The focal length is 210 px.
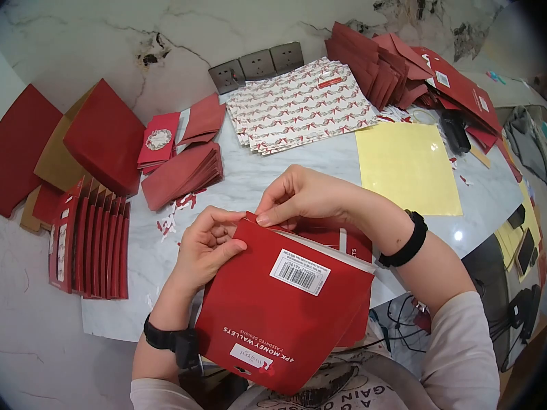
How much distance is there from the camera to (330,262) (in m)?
0.258

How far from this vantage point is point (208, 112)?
1.630 ft

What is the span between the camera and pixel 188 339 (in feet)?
0.725

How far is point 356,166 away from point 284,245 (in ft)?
0.674

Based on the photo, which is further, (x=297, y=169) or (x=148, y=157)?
(x=148, y=157)

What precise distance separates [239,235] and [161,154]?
32.5 cm

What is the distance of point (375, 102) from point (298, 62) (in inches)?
9.84

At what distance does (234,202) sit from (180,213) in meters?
0.117

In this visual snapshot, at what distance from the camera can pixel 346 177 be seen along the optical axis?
0.351 meters

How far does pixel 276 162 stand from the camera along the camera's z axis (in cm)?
38.6

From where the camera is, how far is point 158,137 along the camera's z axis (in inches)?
17.93

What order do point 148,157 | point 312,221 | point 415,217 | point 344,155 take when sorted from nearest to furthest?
1. point 415,217
2. point 312,221
3. point 344,155
4. point 148,157

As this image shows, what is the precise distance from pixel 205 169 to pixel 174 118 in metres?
0.243

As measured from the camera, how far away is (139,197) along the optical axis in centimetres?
43.2

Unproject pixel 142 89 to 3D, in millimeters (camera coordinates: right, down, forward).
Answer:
(-361, -326, 441)

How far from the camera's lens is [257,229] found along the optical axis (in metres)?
0.262

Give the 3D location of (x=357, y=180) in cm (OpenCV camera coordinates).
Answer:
(14.6, -4.2, 34.4)

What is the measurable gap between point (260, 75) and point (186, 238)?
48.9 cm

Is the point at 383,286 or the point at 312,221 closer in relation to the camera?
the point at 383,286

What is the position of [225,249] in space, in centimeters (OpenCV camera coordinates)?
(-5.7, 5.4, 24.2)

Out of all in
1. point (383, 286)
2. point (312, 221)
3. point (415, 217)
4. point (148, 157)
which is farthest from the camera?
point (148, 157)

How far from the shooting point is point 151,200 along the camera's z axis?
377mm
